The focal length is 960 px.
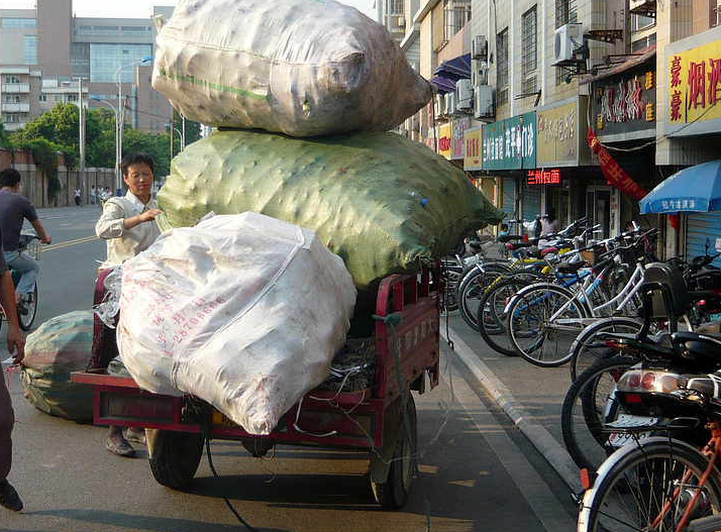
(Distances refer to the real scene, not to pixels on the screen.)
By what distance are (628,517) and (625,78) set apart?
12297 millimetres

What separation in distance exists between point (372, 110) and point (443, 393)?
136 inches

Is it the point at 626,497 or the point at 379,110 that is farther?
the point at 379,110

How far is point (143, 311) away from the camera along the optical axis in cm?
401

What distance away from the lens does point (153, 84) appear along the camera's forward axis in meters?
5.79

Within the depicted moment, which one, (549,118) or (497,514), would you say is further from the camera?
(549,118)

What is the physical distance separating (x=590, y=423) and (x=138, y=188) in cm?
344

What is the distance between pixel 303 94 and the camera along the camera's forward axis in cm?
517

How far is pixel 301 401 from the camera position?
13.8 feet

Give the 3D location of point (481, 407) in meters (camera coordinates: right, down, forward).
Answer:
(0.98, 1.16, 7.91)

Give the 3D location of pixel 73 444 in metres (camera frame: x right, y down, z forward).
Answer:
(-1.89, 1.17, 6.25)

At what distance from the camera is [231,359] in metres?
3.77

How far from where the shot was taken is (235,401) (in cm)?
375

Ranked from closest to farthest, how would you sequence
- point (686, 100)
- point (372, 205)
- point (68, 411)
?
point (372, 205)
point (68, 411)
point (686, 100)

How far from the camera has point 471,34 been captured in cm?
3063

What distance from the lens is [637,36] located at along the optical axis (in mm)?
15373

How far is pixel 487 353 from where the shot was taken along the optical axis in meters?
10.5

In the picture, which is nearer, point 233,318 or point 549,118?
point 233,318

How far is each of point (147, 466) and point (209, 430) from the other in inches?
64.2

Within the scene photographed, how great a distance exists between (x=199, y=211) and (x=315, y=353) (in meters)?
1.75

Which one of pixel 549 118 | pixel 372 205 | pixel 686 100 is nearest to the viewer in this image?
pixel 372 205

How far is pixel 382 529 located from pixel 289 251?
1576 mm

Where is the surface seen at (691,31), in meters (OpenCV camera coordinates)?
(4.17, -2.96, 12.39)
